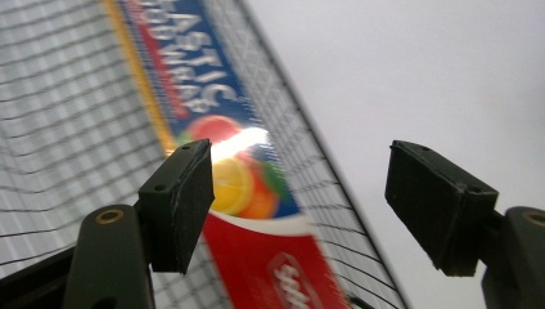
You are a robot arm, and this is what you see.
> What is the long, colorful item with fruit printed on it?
A box of plastic food wrap
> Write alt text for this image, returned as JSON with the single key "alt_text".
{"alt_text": "Black gripper fingers in front of a box of plastic food wrap lying in a wire mesh basket beside a pale surface"}
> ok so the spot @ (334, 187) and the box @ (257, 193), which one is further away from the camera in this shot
the spot @ (334, 187)
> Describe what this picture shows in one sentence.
A robot gripper's two black fingers are open above a wire mesh basket holding a red and blue box of plastic food wrap, with a plain pale surface to the right.
